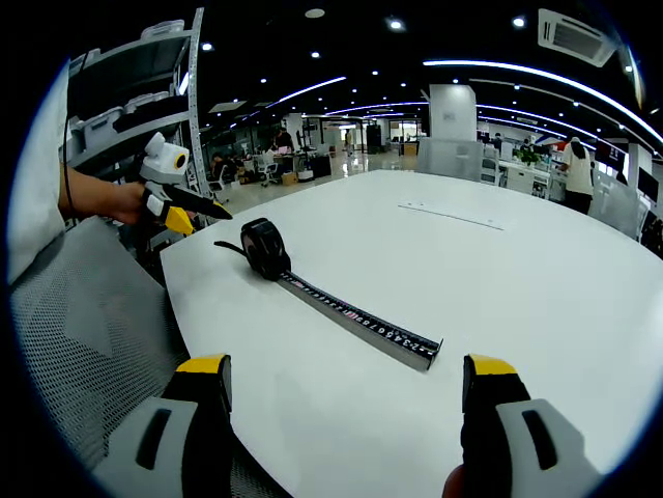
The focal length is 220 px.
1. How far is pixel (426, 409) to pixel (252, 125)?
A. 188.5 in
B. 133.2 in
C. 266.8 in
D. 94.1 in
C. 266.8 in
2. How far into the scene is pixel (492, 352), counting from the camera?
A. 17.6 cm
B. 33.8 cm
A. 17.6 cm
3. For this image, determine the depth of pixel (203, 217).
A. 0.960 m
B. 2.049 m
A. 0.960 m
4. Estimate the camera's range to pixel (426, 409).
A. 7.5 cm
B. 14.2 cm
B. 14.2 cm
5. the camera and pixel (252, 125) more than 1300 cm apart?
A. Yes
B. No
B. No
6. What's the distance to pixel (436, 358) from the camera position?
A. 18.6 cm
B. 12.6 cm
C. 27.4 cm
A. 18.6 cm
